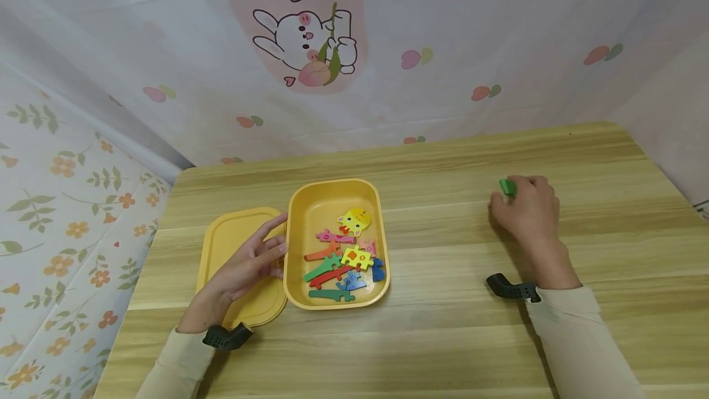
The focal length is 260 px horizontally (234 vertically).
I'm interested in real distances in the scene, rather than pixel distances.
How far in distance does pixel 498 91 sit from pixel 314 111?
33.9cm

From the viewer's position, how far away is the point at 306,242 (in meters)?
0.489

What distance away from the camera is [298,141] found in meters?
0.568

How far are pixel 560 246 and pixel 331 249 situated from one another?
1.126 feet

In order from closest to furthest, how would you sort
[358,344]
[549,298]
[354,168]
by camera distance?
[549,298]
[358,344]
[354,168]

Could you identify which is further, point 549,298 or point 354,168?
point 354,168

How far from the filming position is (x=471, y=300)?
406 mm

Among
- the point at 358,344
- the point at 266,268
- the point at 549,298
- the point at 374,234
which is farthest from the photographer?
the point at 374,234

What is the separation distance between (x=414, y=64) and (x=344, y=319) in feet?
1.535

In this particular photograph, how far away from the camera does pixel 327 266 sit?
452 millimetres

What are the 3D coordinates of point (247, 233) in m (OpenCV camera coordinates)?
(-0.203, 0.072, 0.510)

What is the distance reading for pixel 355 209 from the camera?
506mm

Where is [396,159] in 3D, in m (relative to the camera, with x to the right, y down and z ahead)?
(0.100, -0.098, 0.570)

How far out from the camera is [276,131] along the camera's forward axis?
1.758ft

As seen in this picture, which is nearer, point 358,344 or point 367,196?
point 358,344

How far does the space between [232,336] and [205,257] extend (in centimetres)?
19.8

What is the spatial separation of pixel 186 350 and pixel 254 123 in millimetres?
421

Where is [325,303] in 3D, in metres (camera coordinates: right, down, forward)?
(-0.040, 0.186, 0.423)

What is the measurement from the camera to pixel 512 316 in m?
0.391

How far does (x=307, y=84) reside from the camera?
17.41 inches

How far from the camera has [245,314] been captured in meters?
0.428

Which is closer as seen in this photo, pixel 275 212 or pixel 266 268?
pixel 266 268

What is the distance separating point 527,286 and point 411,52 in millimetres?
418
